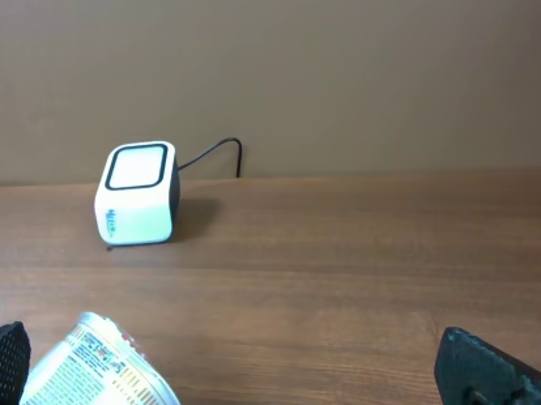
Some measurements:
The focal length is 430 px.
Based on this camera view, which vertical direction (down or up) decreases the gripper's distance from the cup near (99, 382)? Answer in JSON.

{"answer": "down"}

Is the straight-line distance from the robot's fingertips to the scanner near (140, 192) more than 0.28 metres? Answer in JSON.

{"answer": true}

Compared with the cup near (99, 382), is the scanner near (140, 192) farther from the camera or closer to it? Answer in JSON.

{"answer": "farther"}

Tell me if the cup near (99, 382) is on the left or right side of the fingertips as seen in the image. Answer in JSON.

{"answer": "left"}

